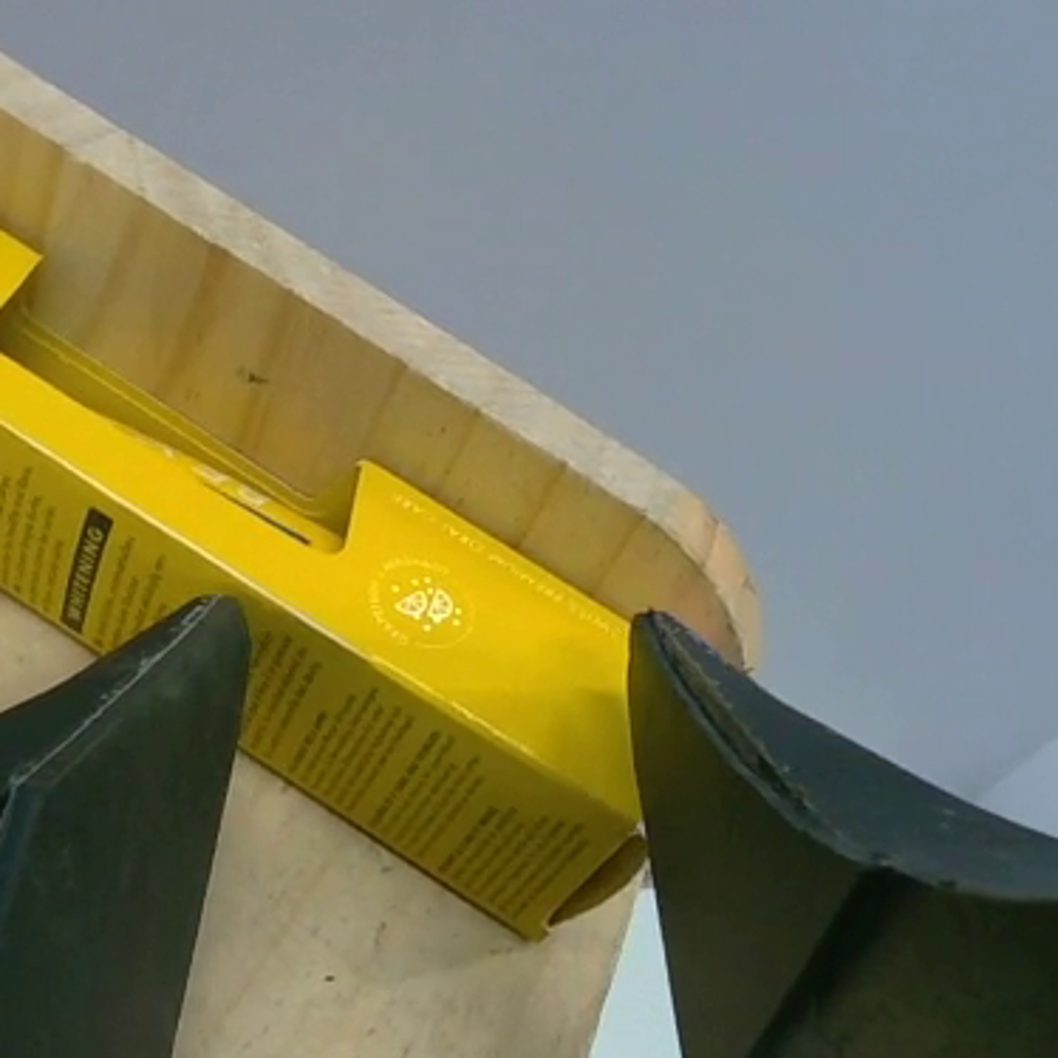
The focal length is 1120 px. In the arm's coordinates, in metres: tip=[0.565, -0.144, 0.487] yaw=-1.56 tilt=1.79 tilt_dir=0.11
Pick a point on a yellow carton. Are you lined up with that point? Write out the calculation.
Yellow carton: pixel (434, 683)
Going straight down, the gripper lands at: (420, 652)
Offset right in the image: about 0.003 m
Offset up in the image: about -0.004 m
Image right, in the arm's axes = (cos(yaw), sin(yaw)) = (cos(-1.56), sin(-1.56)) = (0.011, -1.000)
Image up, in the arm's axes = (-sin(yaw), cos(yaw)) = (1.000, 0.011)
Move = offset right * image right + offset up * image up = 0.003 * (0.011, -1.000) + (-0.004) * (1.000, 0.011) = (-0.004, -0.003) m
Goal = tip + move = (0.565, -0.144) + (-0.004, -0.003) = (0.561, -0.147) m
Distance to move = sqrt((-0.004)^2 + (-0.003)^2) = 0.005 m
Lined up (within 0.02 m)? 0.005 < 0.02, so yes
